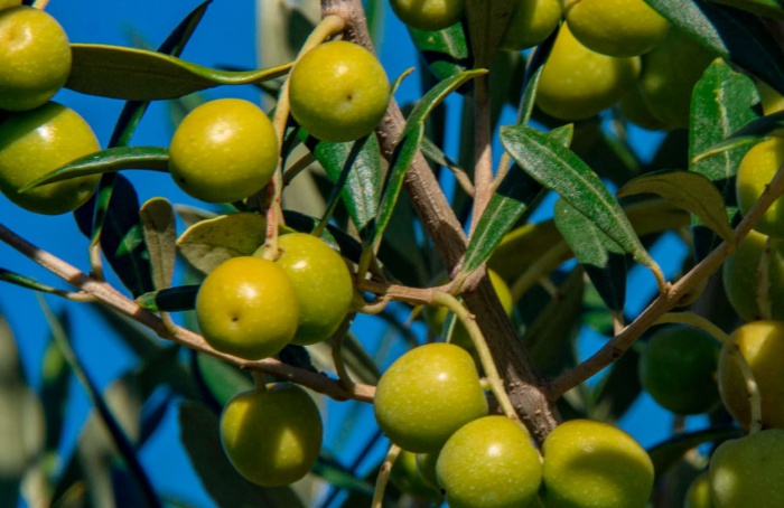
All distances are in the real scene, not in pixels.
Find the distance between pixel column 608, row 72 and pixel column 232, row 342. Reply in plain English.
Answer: Pixel column 232, row 342 lies at a distance from pixel column 608, row 72 of about 6.3 inches.
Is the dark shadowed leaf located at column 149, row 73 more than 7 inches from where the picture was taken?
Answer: yes
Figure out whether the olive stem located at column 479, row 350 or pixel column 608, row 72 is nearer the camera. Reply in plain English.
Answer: Between the olive stem located at column 479, row 350 and pixel column 608, row 72, the nearer to the camera turns out to be the olive stem located at column 479, row 350.
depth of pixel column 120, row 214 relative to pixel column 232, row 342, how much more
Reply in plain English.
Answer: Along the viewing axis, pixel column 120, row 214 lies beyond pixel column 232, row 342 by 4.0 inches.
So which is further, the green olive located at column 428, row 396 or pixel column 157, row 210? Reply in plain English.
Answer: Between the green olive located at column 428, row 396 and pixel column 157, row 210, the greater distance from the camera belongs to pixel column 157, row 210.
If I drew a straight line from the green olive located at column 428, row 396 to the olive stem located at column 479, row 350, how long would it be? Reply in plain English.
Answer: The straight-line distance between the green olive located at column 428, row 396 and the olive stem located at column 479, row 350 is 0.6 inches.
